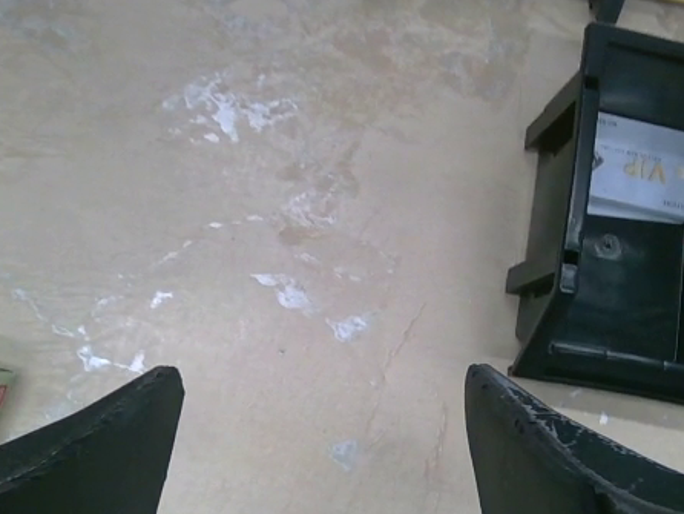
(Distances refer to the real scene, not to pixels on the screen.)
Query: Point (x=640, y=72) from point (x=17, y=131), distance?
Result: 34.9 centimetres
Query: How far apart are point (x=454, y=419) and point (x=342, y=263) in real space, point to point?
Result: 10.9 centimetres
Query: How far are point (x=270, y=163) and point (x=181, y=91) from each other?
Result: 6.9 centimetres
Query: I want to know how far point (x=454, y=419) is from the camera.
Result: 33.2 centimetres
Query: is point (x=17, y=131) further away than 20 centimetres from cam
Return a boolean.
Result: true
